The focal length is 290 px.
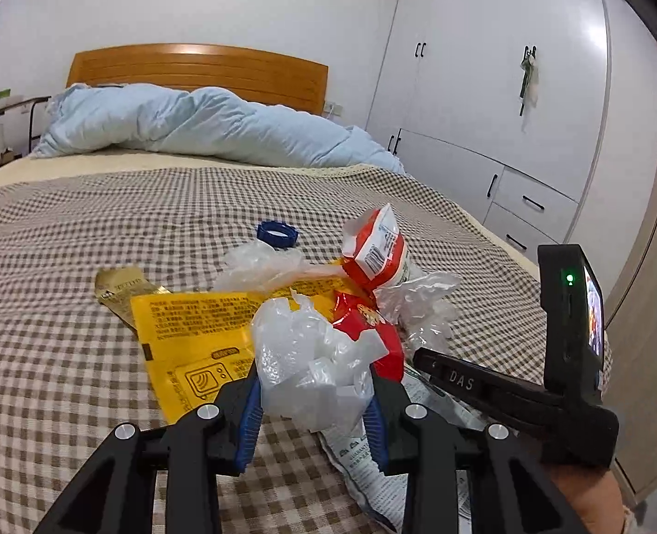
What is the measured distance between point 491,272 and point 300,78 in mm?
1817

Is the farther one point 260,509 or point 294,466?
point 294,466

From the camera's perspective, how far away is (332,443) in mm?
137

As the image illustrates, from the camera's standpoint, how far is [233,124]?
71.6 cm

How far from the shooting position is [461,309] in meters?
0.342

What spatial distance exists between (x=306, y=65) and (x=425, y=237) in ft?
5.740

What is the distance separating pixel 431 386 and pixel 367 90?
231.0cm

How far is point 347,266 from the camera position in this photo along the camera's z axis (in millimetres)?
239

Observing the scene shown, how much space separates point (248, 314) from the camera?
0.652ft

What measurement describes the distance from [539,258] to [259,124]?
80.5 cm

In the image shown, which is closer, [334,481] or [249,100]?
[334,481]

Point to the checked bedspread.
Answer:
[59, 300]

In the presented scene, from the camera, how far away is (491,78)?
1075 millimetres

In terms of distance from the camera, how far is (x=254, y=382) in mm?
89

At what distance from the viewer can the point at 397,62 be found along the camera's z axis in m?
1.709

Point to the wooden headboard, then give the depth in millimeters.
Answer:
(198,69), 1333 millimeters

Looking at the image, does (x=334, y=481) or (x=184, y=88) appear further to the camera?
(x=184, y=88)

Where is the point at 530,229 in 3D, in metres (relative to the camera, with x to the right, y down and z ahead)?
(0.921, -0.188, 1.050)

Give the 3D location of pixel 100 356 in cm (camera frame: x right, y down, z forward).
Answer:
(-15.0, 5.6, 13.6)
